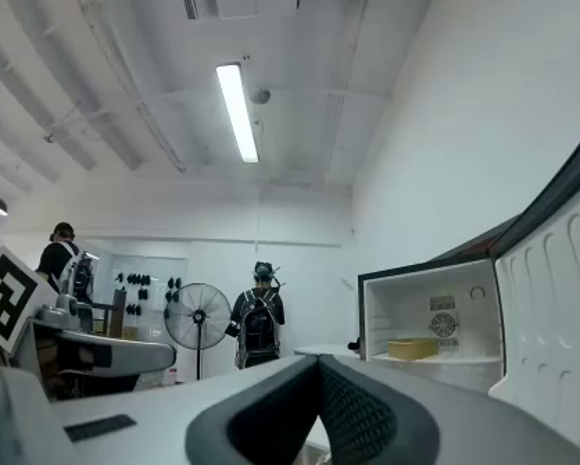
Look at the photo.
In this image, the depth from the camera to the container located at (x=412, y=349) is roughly 0.43 metres.
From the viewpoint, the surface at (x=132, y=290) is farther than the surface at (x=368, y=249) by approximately 0.86 metres.
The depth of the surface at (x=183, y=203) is 3.36 metres.
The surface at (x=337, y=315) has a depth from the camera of 2.64 metres.
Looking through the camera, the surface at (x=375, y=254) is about 2.09 metres away.
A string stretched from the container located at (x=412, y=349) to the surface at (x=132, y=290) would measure 4.17 metres.
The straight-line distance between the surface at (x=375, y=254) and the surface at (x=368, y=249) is 0.24 metres.
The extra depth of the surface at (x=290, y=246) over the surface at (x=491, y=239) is 2.41 metres.
